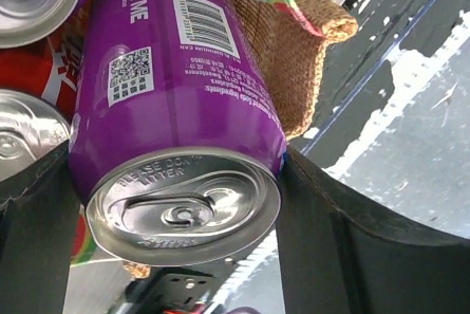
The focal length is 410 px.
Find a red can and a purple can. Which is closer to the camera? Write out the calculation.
Red can: at (1, 103), depth ~ 15.1 cm
Purple can: at (179, 142), depth ~ 10.5 cm
Depths: 10.5 < 15.1
Closer: purple can
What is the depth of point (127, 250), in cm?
12.7
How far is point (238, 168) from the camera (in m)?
0.110
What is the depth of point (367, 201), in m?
0.093
